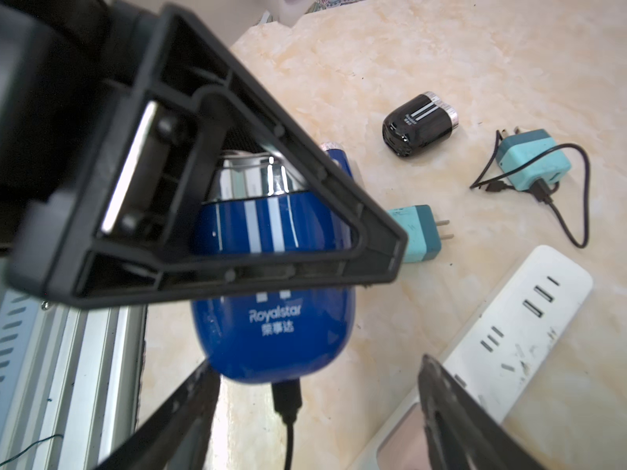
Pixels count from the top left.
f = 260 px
[INFO] distance from fingertips to the white power strip near [500, 353]: 14.5 cm
